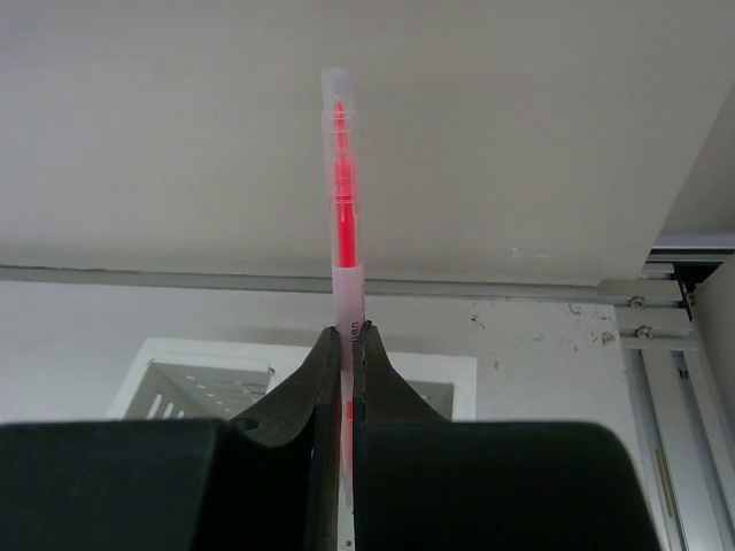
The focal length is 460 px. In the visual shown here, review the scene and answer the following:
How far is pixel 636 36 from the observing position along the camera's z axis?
0.759ft

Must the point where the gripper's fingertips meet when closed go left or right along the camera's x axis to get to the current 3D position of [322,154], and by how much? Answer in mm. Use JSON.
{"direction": "left", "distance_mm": 29}

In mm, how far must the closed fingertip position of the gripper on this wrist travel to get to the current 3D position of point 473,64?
190

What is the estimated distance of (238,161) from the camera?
350 mm

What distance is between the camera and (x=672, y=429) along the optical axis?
321 millimetres

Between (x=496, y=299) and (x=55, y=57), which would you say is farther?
(x=496, y=299)

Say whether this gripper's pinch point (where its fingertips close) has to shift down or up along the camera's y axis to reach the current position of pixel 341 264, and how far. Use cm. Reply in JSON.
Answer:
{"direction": "up", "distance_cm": 2.3}

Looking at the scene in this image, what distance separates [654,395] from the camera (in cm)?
33.7

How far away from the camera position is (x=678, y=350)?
0.358 meters

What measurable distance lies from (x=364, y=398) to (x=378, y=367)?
0.060ft

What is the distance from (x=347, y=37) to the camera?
258 mm

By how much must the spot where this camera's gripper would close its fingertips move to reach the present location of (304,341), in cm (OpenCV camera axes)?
(-5.2, 3.6, 25.1)

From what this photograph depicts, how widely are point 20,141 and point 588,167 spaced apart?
17.62 inches

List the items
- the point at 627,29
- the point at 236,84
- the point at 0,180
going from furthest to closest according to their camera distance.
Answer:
1. the point at 0,180
2. the point at 236,84
3. the point at 627,29

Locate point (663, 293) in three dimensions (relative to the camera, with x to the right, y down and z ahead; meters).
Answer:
(0.254, 0.013, 0.389)

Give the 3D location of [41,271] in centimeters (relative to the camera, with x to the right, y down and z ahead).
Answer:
(-38.5, -0.9, 52.8)

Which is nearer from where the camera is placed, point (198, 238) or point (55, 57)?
point (55, 57)

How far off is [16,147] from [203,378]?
11.68 inches

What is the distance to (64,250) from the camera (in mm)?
503

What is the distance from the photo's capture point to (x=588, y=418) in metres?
0.321

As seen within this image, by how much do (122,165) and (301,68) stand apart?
19.6 centimetres

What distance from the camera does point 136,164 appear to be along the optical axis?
1.224 feet

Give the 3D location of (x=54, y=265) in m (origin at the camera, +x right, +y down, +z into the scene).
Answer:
(-0.375, -0.016, 0.534)

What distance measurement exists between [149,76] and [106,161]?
112mm

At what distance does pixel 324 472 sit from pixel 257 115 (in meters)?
0.294

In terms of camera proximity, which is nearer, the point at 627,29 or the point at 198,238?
the point at 627,29

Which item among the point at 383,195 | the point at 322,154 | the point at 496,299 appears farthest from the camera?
the point at 496,299
